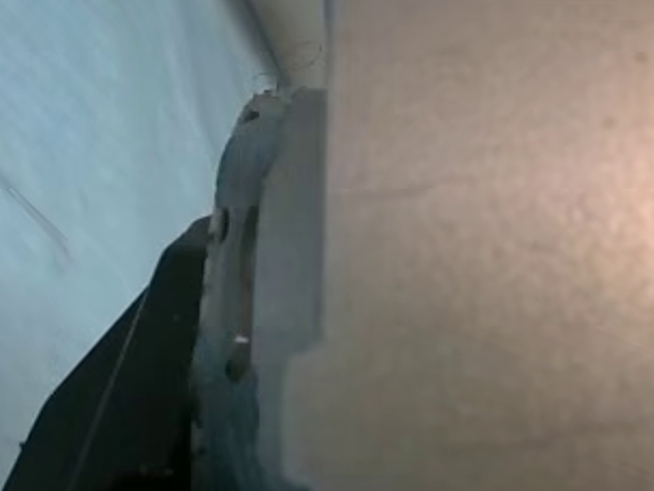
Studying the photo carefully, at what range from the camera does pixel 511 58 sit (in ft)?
0.201

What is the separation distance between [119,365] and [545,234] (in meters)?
0.039

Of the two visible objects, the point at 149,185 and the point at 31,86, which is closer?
the point at 31,86

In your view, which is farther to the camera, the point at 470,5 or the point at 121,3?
the point at 121,3

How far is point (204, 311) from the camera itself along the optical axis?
0.237ft

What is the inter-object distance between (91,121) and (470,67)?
0.200 m

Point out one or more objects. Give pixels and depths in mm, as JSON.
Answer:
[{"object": "motor housing", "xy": [571, 286], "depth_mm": 57}]

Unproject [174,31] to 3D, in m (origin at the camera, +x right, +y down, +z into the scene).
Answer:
(-0.069, -0.098, 0.382)

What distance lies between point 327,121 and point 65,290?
0.475ft

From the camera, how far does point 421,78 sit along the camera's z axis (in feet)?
0.201

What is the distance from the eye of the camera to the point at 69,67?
9.42 inches

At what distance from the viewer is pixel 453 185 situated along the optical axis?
0.059 m

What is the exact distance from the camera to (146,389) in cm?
7.2

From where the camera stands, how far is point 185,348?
7.5cm

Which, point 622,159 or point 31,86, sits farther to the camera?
point 31,86

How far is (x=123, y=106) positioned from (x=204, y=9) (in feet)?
0.702

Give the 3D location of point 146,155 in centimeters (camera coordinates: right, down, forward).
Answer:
(-6.0, -3.1, 28.7)

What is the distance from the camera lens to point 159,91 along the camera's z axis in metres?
0.327
